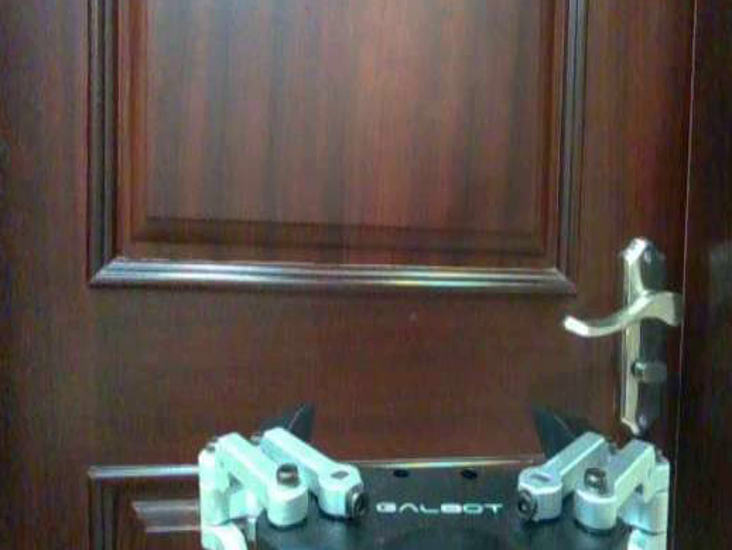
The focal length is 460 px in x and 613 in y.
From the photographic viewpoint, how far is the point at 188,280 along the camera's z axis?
1.426 ft

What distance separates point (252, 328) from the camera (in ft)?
1.45

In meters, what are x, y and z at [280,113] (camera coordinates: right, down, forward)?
(-0.078, -0.112, 0.433)

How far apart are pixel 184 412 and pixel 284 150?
0.20m

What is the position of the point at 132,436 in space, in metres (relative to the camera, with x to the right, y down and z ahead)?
(-0.212, 0.110, 0.440)

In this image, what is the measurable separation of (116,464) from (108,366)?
6.8 cm

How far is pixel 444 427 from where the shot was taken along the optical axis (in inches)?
17.86

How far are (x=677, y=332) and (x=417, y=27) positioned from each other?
0.35 meters

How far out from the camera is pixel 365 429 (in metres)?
0.45

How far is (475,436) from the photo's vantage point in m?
0.46

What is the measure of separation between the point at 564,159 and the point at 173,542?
468mm

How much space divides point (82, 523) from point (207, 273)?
20.4 cm

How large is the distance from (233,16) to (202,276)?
7.08 inches

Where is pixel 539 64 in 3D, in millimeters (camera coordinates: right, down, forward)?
(172, -156, 441)

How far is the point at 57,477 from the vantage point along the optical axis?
1.438 ft

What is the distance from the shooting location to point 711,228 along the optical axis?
1.361 ft

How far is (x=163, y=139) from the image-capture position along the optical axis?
0.43m

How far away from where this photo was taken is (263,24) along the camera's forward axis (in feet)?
1.41
